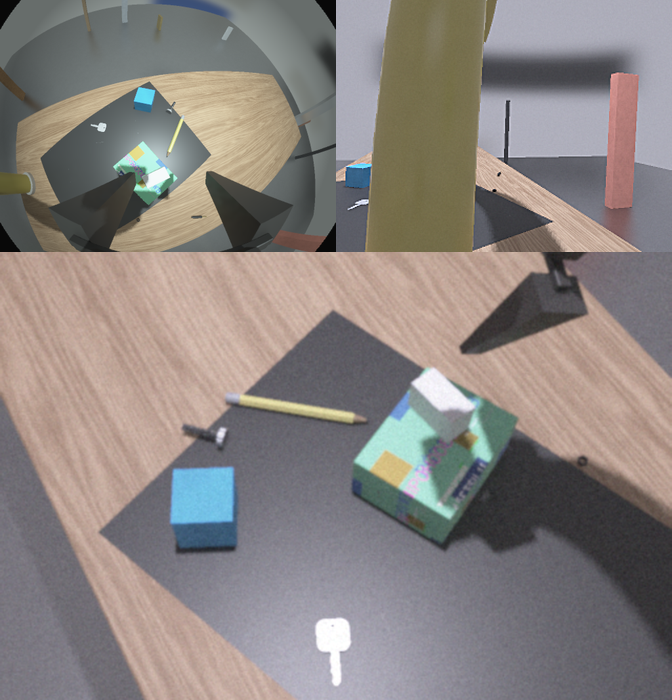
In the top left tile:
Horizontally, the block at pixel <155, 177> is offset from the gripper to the left.
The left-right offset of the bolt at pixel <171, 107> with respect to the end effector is 0.4 cm right.
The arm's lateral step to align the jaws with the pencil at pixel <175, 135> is 1.6 cm right.
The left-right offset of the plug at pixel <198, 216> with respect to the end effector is 8.8 cm right.
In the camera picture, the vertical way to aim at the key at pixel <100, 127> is up.
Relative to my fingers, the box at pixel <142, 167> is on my left.
